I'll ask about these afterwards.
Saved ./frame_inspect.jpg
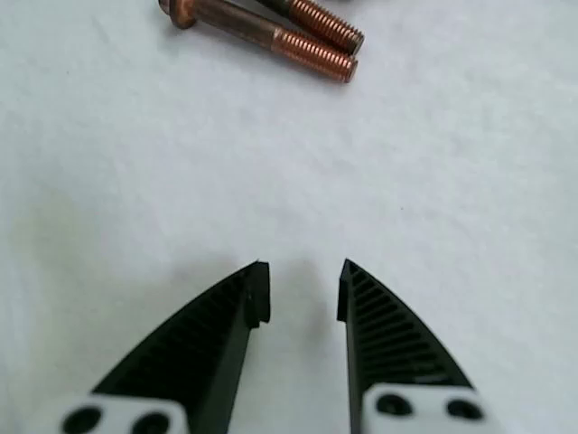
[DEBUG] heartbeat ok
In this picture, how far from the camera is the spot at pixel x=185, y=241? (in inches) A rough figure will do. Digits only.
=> 6
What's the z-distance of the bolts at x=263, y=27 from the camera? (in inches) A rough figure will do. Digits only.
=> 6
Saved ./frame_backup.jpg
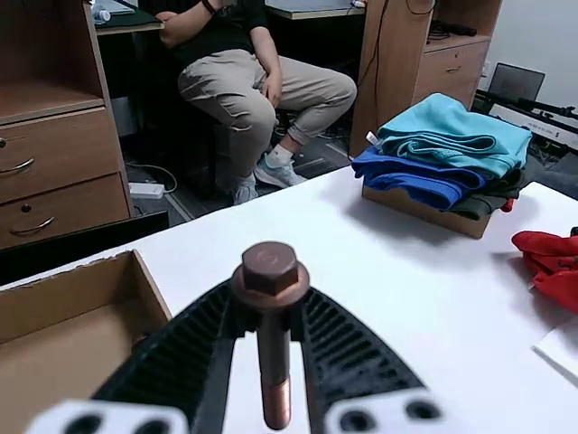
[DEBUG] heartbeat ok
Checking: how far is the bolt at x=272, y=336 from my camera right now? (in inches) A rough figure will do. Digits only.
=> 5
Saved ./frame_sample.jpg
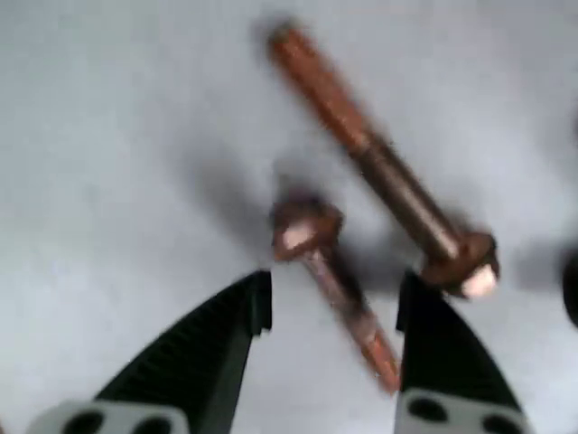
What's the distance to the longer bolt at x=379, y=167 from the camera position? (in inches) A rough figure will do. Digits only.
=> 4
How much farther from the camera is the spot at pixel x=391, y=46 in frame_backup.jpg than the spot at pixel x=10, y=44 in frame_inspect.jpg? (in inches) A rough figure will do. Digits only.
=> 60
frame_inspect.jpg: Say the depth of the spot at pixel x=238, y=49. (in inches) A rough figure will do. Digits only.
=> 6
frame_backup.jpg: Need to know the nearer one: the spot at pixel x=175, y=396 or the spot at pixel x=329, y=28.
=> spot at pixel x=175, y=396
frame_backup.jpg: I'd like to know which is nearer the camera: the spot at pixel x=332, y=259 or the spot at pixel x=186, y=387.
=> spot at pixel x=186, y=387
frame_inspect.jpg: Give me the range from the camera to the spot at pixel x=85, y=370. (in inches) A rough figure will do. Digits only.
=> 6
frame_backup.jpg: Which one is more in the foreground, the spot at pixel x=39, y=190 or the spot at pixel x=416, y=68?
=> spot at pixel x=39, y=190
